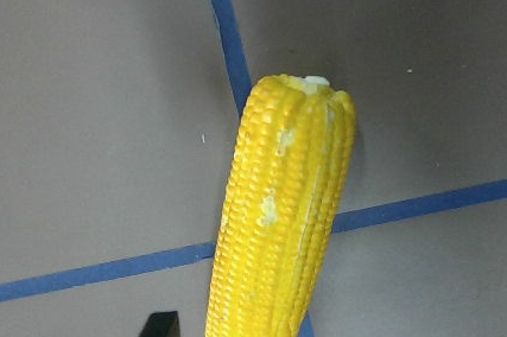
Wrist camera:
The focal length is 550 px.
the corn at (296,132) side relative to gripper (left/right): left
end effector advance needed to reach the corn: 7.1 centimetres
